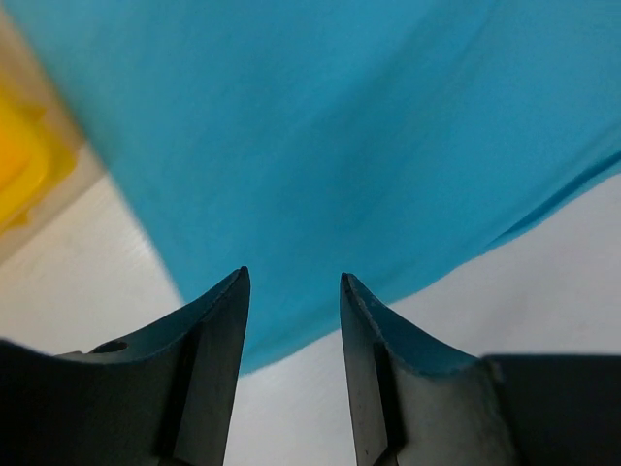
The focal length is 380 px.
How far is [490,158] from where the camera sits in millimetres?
282

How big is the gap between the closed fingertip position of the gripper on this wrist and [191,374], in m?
0.073

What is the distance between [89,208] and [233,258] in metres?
0.107

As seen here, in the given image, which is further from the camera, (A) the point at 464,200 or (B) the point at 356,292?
(A) the point at 464,200

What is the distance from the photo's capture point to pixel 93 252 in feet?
0.893

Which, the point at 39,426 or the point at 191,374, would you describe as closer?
the point at 39,426

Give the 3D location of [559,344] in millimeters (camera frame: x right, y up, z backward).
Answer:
(210, -91, -315)

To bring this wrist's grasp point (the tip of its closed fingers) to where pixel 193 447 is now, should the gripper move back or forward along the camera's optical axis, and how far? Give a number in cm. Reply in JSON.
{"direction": "back", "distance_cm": 6.7}

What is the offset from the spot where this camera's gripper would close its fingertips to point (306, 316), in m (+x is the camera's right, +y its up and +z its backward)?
(0.004, -0.044, -0.144)

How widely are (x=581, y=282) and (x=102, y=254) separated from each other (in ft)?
1.231

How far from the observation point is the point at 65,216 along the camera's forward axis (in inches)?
10.48

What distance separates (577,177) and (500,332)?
0.135 m

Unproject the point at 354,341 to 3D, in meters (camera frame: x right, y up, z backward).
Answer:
(0.013, -0.029, -0.105)

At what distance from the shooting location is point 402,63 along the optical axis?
0.265 metres

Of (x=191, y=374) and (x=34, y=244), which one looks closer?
(x=191, y=374)

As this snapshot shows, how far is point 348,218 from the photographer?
28.2cm

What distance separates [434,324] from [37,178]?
0.953 ft

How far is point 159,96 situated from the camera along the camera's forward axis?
0.842 feet

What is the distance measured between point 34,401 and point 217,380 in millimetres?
65

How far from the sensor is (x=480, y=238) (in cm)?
29.2

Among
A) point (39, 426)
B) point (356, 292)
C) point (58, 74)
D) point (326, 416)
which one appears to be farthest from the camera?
point (326, 416)

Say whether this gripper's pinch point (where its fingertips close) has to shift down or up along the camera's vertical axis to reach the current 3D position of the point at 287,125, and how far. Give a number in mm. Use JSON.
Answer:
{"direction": "up", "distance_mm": 95}

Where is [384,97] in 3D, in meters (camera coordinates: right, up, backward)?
(0.054, 0.098, -0.268)

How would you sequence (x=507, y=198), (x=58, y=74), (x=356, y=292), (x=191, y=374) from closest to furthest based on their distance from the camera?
(x=191, y=374) → (x=356, y=292) → (x=58, y=74) → (x=507, y=198)

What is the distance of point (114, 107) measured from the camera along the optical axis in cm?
25.6

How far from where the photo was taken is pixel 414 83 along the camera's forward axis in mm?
268
